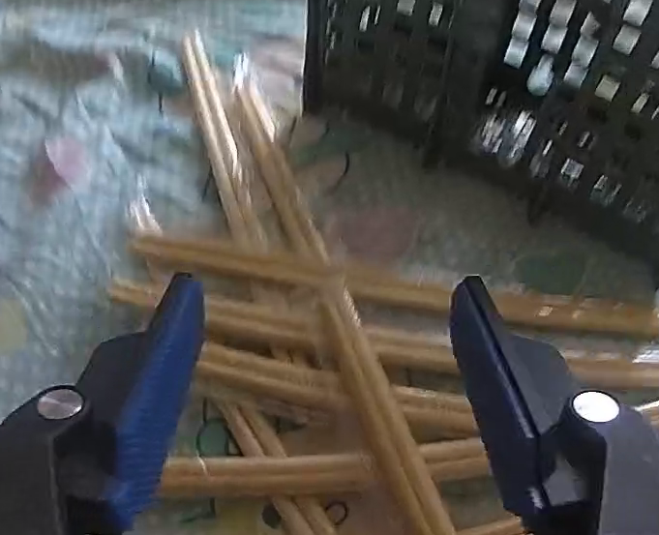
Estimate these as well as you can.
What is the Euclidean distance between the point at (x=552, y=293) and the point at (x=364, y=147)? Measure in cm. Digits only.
9.9

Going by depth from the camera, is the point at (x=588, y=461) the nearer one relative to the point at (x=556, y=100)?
Yes

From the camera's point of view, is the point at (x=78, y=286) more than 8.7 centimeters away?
Yes

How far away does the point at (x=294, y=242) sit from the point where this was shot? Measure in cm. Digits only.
21.3

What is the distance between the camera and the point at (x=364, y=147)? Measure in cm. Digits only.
24.8

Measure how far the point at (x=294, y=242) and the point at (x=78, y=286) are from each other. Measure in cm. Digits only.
8.0

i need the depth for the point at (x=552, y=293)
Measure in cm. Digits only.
21.2

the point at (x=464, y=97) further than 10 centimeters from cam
Yes

